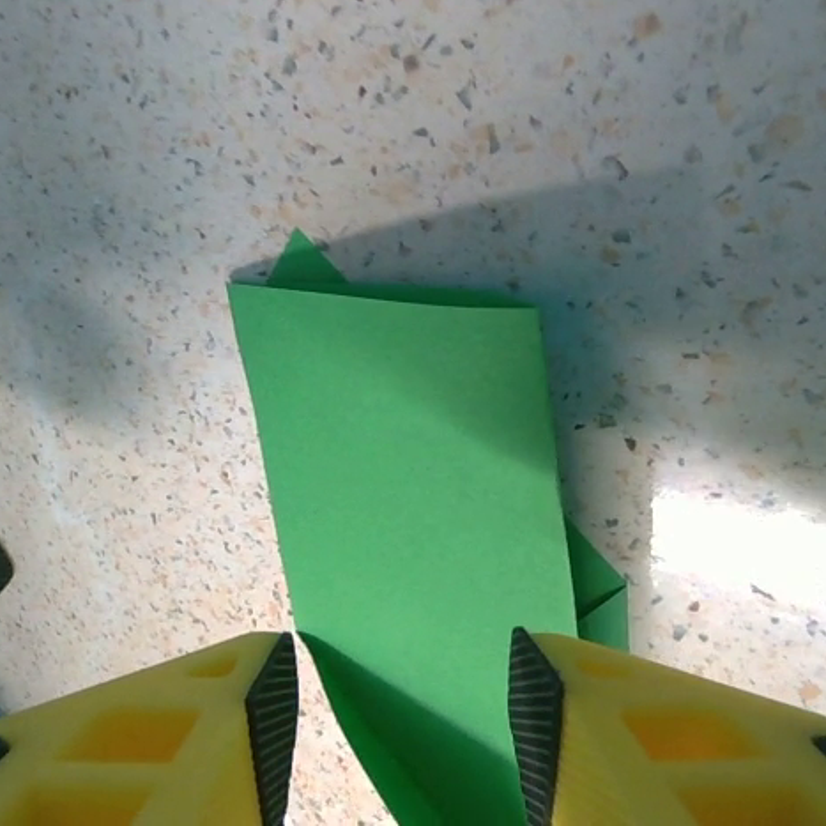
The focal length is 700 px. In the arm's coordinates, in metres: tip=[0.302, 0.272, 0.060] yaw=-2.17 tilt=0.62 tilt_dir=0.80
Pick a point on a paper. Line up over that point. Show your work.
Paper: pixel (400, 397)
Spot straight below the gripper: (553, 515)
Error right in the image ≈ -0.035 m
Error up in the image ≈ 0.016 m
Image right, in the arm's axes = (cos(yaw), sin(yaw)) = (cos(-2.17), sin(-2.17)) = (-0.564, -0.826)
Image up, in the arm's axes = (-sin(yaw), cos(yaw)) = (0.826, -0.564)
Move = error right · image right + error up · image up = -0.035 · (-0.564, -0.826) + 0.016 · (0.826, -0.564) = (0.033, 0.020) m
Goal = tip + move = (0.302, 0.272) + (0.033, 0.020) = (0.335, 0.292) m
Distance to move = √(0.033² + 0.020²) = 0.039 m
Lined up before the move (within 0.02 m)? 0.039 ≥ 0.02, so no
